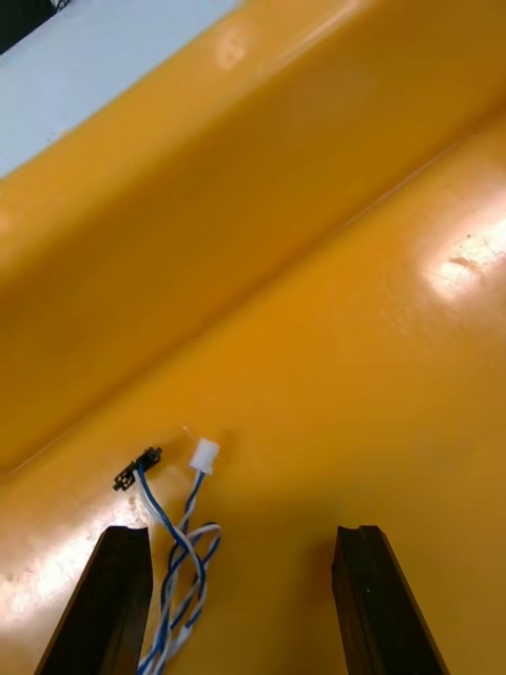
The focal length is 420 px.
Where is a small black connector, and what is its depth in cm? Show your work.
Pixel: (148, 458)
Edges: (114, 488), (160, 448)
Span in pixels = √((160 − 114)² + (488 − 448)²) = 61 px
Actual span ≈ 1.8 cm
Depth = focal length × actual span ÷ span in pixels = 420 × 1.8 ÷ 61 = 12.4 cm
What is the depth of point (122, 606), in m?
0.079
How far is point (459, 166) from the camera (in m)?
0.125
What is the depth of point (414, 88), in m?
0.090
